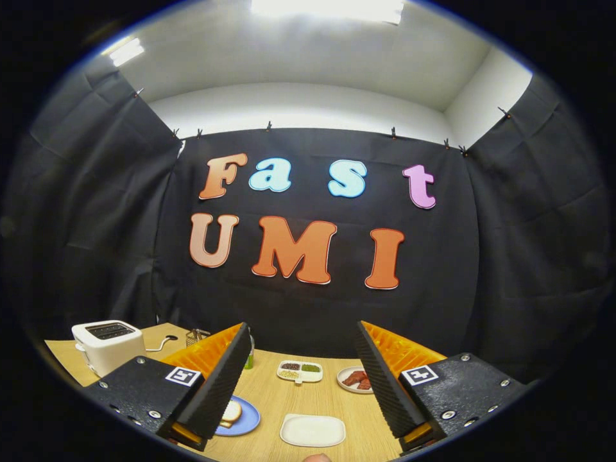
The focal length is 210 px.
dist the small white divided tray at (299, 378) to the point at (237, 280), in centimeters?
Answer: 63.1
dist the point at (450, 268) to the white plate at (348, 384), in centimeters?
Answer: 77.3
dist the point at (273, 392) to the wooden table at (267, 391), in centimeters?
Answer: 1.6
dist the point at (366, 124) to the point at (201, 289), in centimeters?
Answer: 184.8
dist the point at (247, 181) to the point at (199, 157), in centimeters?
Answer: 52.4
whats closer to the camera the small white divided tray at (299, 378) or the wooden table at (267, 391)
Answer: wooden table
